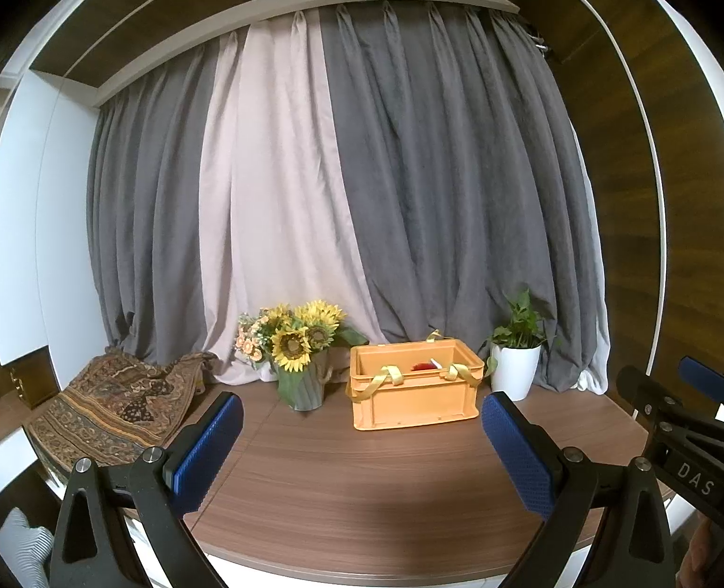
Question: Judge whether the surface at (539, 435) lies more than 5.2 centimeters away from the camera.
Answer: yes

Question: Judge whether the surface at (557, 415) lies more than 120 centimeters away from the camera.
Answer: no

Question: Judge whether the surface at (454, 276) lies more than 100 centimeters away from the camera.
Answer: no

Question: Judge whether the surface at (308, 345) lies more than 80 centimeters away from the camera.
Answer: no

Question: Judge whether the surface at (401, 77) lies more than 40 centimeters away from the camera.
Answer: yes

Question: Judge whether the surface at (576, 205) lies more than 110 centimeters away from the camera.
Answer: no

